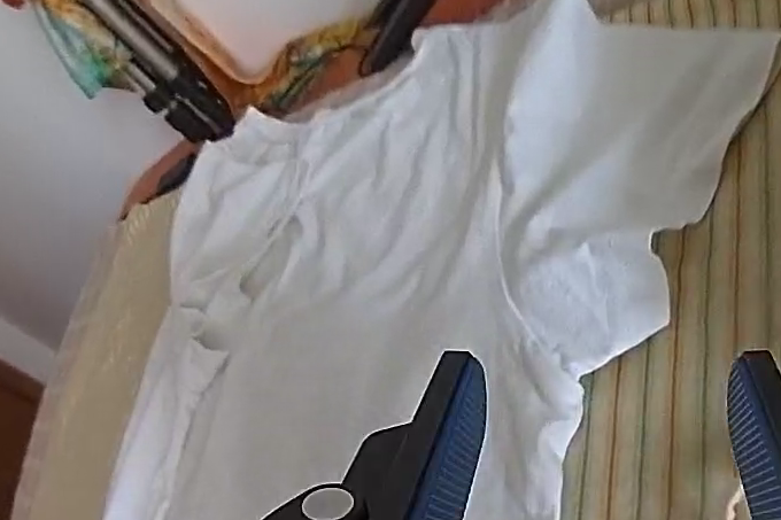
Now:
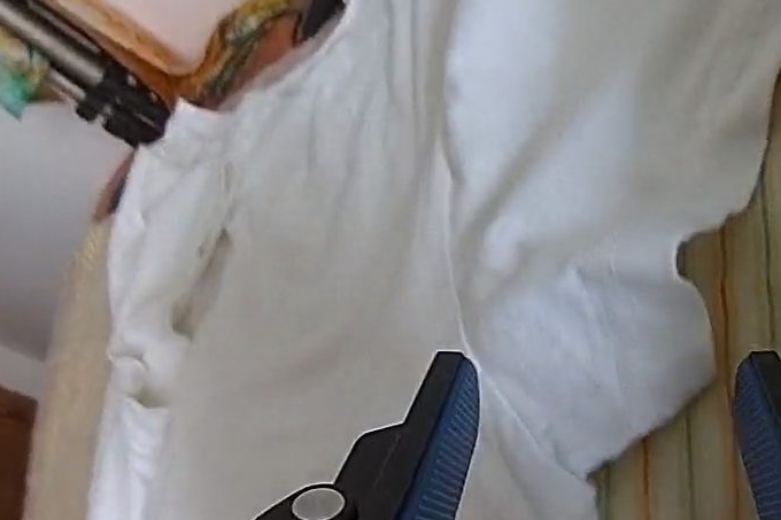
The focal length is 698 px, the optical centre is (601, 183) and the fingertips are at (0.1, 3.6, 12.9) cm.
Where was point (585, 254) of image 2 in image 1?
[595, 236]
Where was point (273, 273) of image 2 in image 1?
[340, 251]
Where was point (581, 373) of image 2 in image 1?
[584, 311]
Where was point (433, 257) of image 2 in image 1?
[485, 239]
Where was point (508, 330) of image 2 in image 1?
[538, 282]
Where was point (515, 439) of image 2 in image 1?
[533, 353]
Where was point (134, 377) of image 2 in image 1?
[195, 324]
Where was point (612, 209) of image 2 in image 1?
[615, 213]
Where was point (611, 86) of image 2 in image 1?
[623, 137]
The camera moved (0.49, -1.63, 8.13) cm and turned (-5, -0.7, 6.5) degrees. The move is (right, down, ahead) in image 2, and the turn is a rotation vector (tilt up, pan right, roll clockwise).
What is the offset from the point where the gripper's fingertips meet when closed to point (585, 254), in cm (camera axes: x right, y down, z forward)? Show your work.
In image 1: (595, 236)
Lens distortion: small
Corrected for the turn = (595, 236) rotated by (5, 0.7, -6.5) degrees = (606, 175)
Parallax in y = 175 - 254 = -79 px
Pixels from centre = 175 - 183 = -8 px
Depth = (focal length * move down - pixels from centre * move ahead) / parallax = (698 * (-1.63) - (-8) * 8.13) / (-79) = (-1137.74 - (-65.04)) / (-79) = -1072.7 / (-79) = 13.6 cm
Right of the camera = (x - centre x) * depth / focal length = (585 - 601) * 13.6 / 698 = -0.3 cm
Down from the camera = (y - centre y) * depth / focal length = (254 - 183) * 13.6 / 698 = 1.4 cm
Offset = (right, down, depth) - fingertips = (-0.3, 1.4, 13.6) - (0.1, 3.6, 12.9) = (-0.4, -2.2, 0.7) cm
Between the fingers? no
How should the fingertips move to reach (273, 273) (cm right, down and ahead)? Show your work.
In image 1: (340, 251)
Lens distortion: too large to triangulate
Estimated depth: about 24.3 cm
Right of the camera: about -12.5 cm
Down from the camera: about 3.4 cm
Offset = (right, down, depth) - fingertips = (-12.5, 3.4, 24.3) - (0.1, 3.6, 12.9) = (-12.6, -0.2, 11.4) cm
Between the fingers? no
